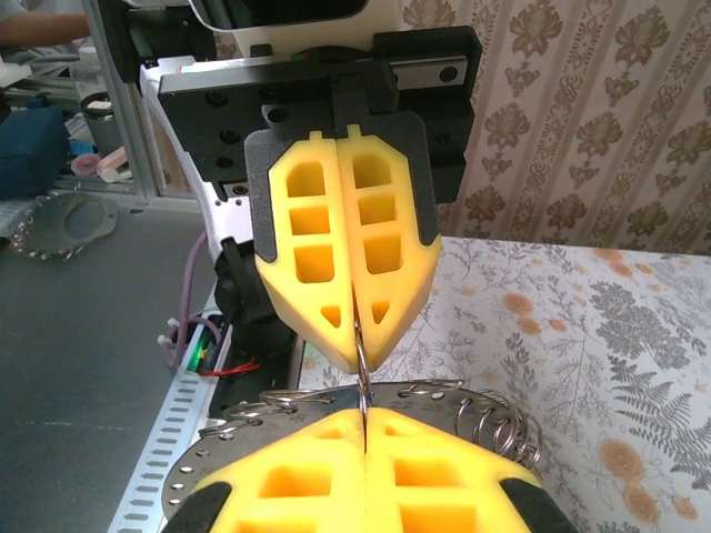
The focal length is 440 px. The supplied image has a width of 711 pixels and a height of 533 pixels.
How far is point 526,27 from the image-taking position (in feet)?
1.848

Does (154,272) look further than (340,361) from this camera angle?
Yes

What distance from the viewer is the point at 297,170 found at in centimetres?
12.2

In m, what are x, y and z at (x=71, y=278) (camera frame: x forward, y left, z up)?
(0.557, 0.372, -0.016)

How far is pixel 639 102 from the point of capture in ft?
2.030

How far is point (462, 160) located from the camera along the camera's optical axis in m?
0.168

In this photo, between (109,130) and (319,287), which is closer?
(319,287)

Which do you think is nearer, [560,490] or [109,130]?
[560,490]

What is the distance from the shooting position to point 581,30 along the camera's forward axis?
1.847 ft

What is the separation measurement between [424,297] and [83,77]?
2.999 feet

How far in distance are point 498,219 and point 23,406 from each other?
69.4 centimetres

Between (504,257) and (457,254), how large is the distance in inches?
2.92

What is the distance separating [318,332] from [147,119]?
66.5 cm

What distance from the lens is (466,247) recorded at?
26.31 inches

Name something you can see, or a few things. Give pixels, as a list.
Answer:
- perforated metal disc (189,478)

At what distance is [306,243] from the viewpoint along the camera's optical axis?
0.116 m

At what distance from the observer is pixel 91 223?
643mm

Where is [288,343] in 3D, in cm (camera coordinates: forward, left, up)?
(46.6, 7.6, -8.3)
